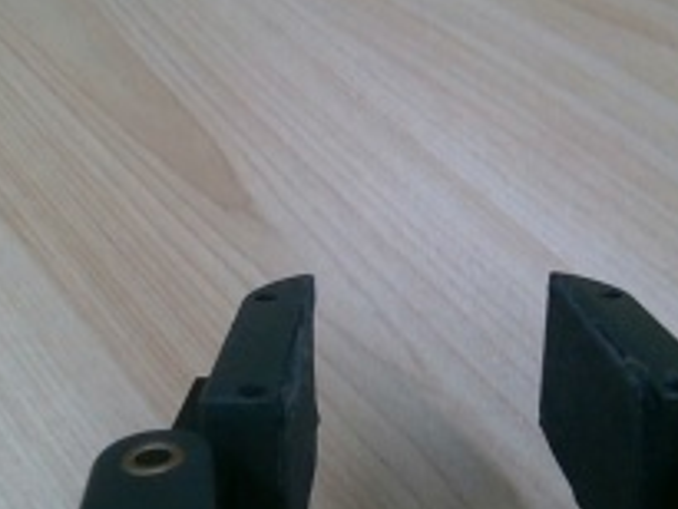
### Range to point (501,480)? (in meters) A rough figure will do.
0.12m.

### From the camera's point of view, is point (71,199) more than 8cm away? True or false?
True.

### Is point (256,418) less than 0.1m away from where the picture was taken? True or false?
True.

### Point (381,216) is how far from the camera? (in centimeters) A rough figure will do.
15cm.

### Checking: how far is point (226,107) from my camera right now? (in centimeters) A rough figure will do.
17cm.

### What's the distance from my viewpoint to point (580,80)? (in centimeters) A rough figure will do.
17cm.

